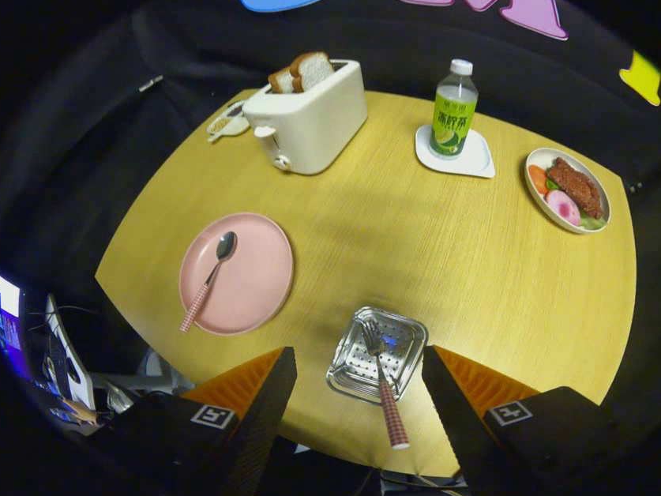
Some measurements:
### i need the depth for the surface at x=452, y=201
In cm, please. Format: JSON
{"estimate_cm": 36.2}

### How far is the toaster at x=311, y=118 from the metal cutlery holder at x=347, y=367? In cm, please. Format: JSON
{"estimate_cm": 37.5}

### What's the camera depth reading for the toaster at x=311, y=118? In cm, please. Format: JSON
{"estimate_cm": 32.0}

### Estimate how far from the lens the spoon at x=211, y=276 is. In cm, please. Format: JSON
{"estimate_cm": 37.3}

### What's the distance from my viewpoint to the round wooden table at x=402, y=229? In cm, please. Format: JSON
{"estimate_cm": 35.7}

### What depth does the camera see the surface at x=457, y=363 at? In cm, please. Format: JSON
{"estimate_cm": 10.7}

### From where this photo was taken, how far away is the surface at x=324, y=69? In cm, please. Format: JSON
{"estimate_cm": 32.5}

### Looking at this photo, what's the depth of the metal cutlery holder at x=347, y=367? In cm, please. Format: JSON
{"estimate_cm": 27.9}

